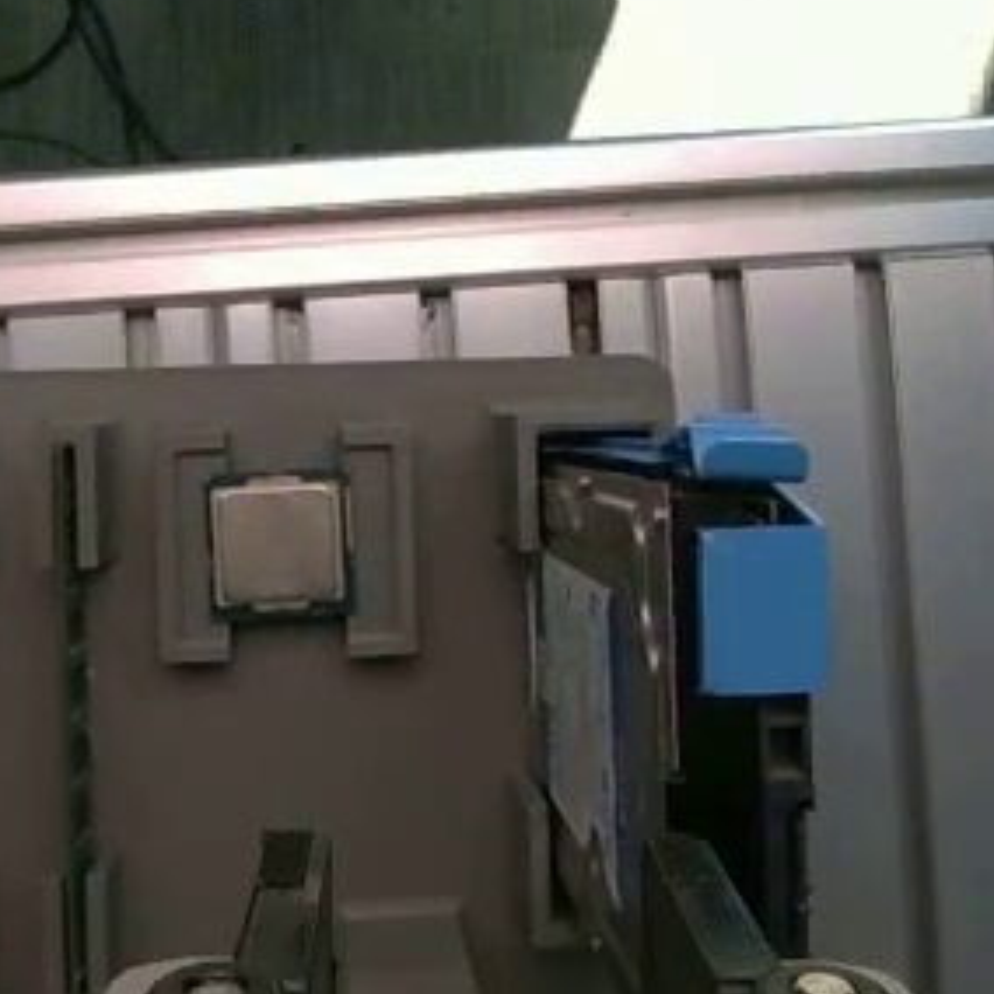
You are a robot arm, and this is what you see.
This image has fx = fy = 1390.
Which one is more in the foreground, the processor chip or the disk?
A: the disk
B: the processor chip
=> A
Checking: how far is the blue rail from my camera right now?
A: 8.5 inches
B: 13.8 inches
=> A
Report the point-to-point distance between the blue rail at (757, 593) and the grey fixture tray at (442, 792).
A: 6.7 inches
B: 14.0 inches
C: 9.7 inches
D: 4.6 inches
=> A
How much jaw opening does the processor chip require?
A: 0.7 inches
B: 1.3 inches
C: 2.4 inches
D: 4.2 inches
=> B
